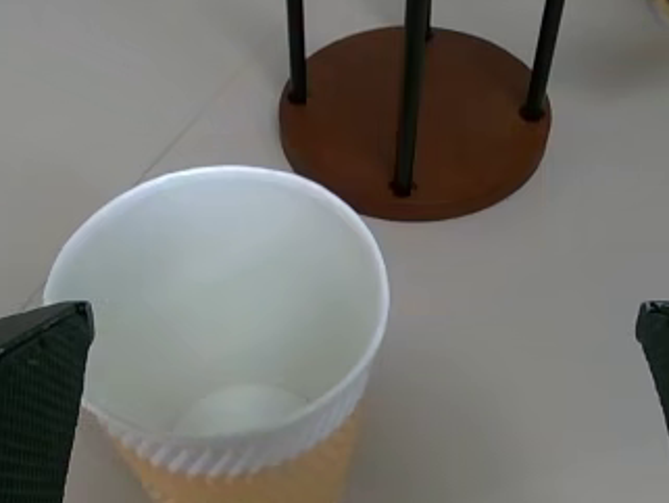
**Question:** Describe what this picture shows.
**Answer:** An empty paper cup stands between two dark gripper fingers on a pale surface, with a round brown base holding dark upright rods behind it.

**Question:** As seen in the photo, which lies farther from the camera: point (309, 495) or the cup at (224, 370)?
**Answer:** Given point (309, 495) and the cup at (224, 370), the farther one from the lens is the cup at (224, 370).

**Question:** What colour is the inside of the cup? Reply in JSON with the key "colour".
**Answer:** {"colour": "white"}

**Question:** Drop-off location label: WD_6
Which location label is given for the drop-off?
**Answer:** WD_6

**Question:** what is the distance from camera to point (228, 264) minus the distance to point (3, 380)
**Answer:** Point (228, 264) sits deeper in the scene than point (3, 380), by 137 mm.

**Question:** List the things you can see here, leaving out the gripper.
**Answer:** paper cup, round brown base with dark rods

